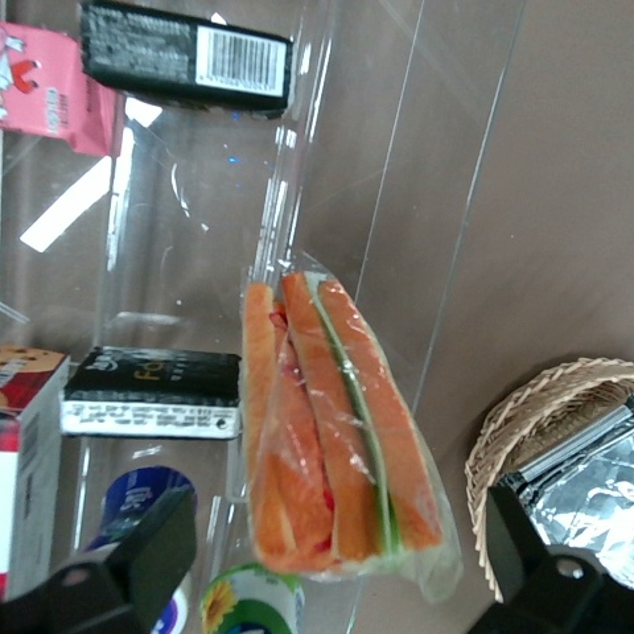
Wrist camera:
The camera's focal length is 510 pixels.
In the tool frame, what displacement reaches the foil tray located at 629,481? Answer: You'd move 219 mm to the right, 116 mm down and 254 mm forward.
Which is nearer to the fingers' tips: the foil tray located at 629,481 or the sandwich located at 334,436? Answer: Looks like the sandwich.
